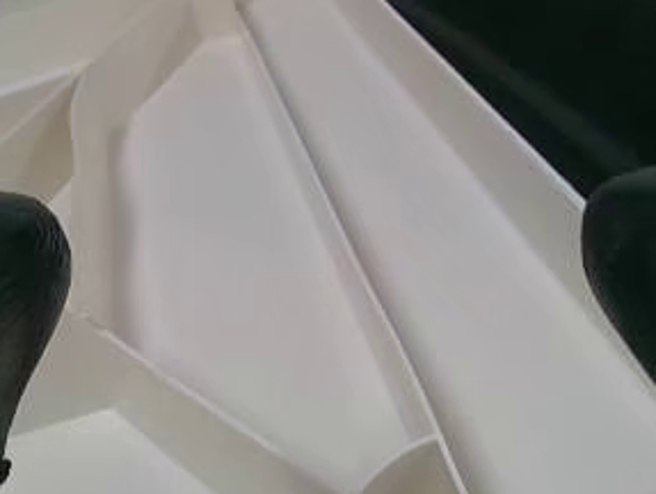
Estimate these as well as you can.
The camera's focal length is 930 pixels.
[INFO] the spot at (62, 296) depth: 0.098 m
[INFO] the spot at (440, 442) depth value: 0.157 m
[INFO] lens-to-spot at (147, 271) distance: 0.259 m
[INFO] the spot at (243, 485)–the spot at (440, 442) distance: 0.042 m
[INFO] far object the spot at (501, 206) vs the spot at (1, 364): the spot at (501, 206)
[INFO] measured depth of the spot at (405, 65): 0.291 m
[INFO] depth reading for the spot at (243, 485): 0.177 m
